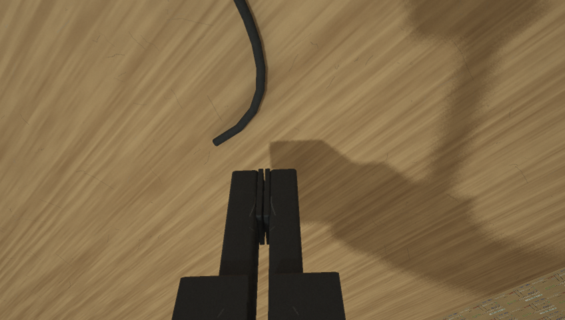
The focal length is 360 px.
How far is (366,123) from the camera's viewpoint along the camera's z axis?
18.6cm

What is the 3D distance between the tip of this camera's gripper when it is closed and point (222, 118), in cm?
4.4

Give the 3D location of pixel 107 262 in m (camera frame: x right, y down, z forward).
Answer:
(-0.125, 0.073, 0.259)

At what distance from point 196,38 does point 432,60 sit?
0.348ft

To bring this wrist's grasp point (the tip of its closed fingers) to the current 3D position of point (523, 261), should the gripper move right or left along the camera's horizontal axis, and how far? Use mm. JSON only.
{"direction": "right", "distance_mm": 184}

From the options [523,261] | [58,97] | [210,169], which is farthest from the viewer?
[523,261]

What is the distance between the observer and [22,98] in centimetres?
17.4

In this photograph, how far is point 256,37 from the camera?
0.500ft

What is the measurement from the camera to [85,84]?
170mm

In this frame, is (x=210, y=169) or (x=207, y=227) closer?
(x=210, y=169)

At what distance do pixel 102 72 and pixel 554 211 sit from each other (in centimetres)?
27.4

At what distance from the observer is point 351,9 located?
150 millimetres

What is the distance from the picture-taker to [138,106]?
17.8 centimetres

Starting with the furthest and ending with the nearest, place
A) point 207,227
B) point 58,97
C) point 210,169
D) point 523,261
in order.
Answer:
point 523,261, point 207,227, point 210,169, point 58,97

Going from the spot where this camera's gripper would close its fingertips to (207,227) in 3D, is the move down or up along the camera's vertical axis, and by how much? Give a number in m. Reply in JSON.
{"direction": "down", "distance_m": 0.033}

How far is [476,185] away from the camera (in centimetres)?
21.5

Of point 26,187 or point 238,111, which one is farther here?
point 26,187

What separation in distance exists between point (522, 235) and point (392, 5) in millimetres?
191

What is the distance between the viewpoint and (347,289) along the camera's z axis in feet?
0.936

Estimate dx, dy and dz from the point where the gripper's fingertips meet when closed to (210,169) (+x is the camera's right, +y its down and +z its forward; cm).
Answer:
(-3.3, -0.5, 4.2)

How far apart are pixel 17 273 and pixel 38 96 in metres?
0.166

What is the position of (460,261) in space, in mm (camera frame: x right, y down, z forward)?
(130, 74, 263)

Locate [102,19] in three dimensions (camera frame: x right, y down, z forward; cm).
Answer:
(-7.5, -5.9, 15.1)

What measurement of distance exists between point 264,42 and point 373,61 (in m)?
0.050

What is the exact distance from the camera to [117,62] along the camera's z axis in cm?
16.3

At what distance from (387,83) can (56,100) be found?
160 millimetres

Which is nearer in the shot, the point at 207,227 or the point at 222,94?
the point at 222,94
